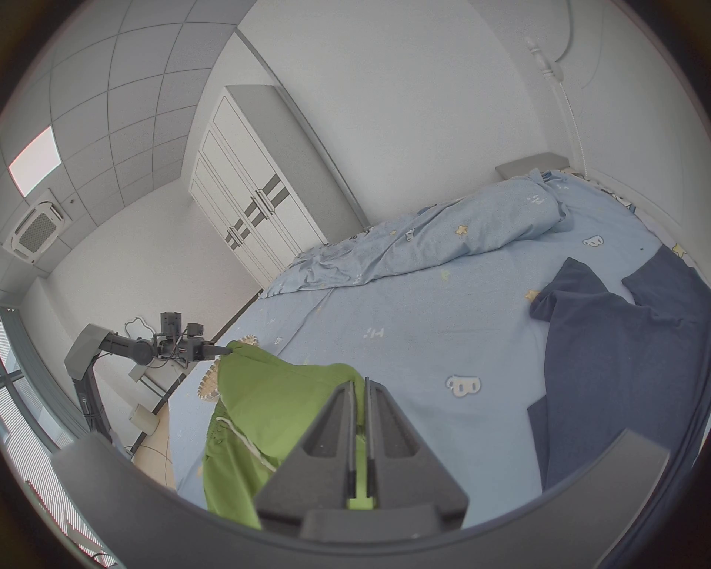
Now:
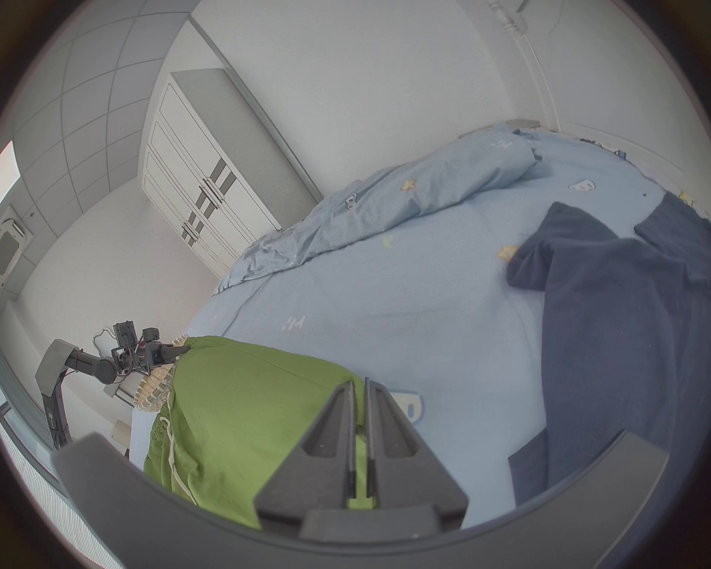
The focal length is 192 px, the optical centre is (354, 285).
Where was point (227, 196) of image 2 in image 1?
[277, 209]
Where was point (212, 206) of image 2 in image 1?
[262, 216]
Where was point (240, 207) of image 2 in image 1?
[290, 220]
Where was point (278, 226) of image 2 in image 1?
[325, 240]
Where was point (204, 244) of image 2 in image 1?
[247, 249]
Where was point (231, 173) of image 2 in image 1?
[284, 189]
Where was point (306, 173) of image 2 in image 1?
[350, 192]
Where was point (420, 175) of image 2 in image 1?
[471, 222]
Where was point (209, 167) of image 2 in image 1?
[263, 180]
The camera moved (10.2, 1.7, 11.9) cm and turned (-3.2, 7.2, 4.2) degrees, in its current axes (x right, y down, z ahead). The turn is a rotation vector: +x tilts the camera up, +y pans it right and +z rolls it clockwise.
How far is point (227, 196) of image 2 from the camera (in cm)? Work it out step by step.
In image 1: (277, 209)
Lens distortion: too large to triangulate
Depth ≈ 115.8 cm
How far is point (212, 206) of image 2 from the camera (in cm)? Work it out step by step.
In image 1: (262, 216)
Lens distortion: too large to triangulate
Depth ≈ 126.4 cm
